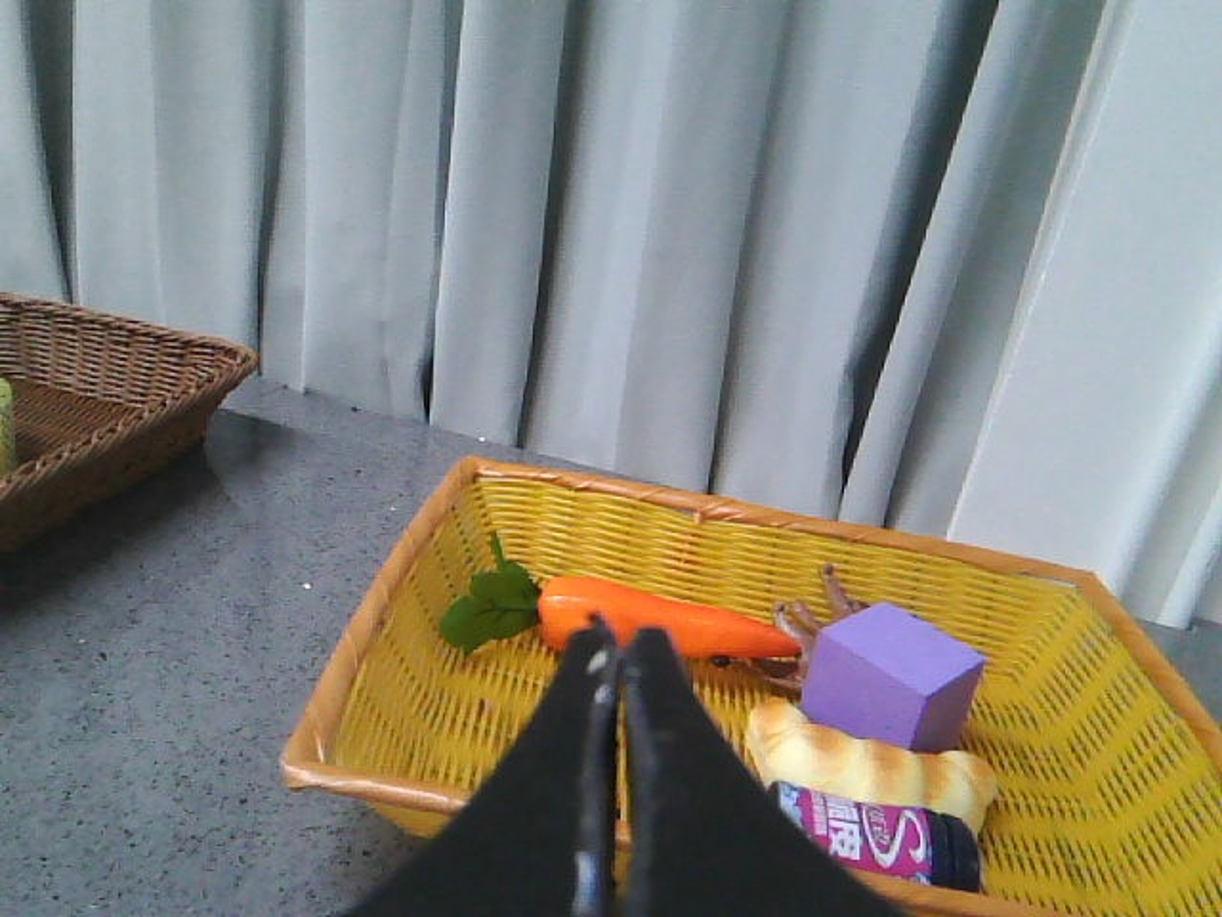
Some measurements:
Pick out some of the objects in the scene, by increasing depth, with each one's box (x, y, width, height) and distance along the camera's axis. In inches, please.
1. purple can: [769, 781, 212, 111], 14.1 in
2. beige bread roll: [747, 697, 250, 136], 16.9 in
3. purple cube: [800, 604, 185, 149], 17.5 in
4. yellow basket: [283, 458, 939, 459], 18.3 in
5. orange carrot: [538, 575, 264, 84], 19.5 in
6. green bottle: [0, 376, 19, 100], 22.3 in
7. gray curtain: [0, 0, 1222, 623], 26.8 in
8. brown wicker basket: [0, 292, 258, 260], 27.1 in

